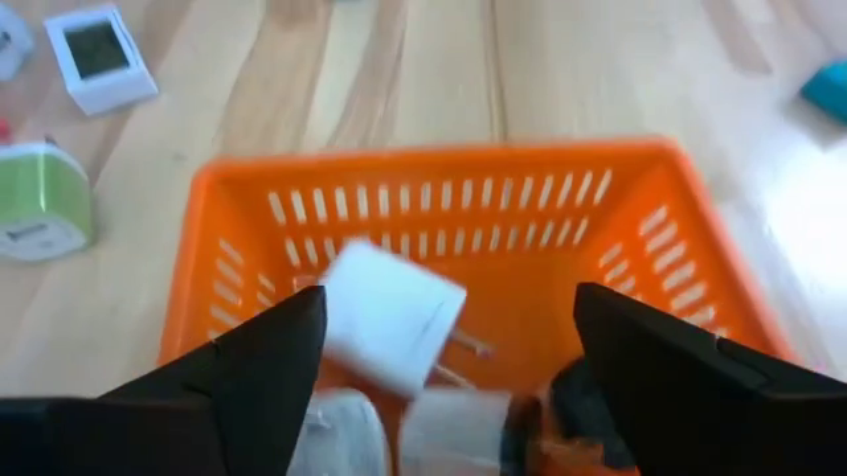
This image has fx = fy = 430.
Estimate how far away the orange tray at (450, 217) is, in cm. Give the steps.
Real size ≈ 8.3 cm
Edges: (465, 148), (475, 383)
Size in pixels = √((475 − 465)² + (383 − 148)²) = 235 px
Depth = focal length × real size / size in pixels = 430 × 8.3 / 235 = 15.2 cm
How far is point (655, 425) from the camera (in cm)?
7.7
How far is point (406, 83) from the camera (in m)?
0.234
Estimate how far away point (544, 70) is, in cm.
24.5
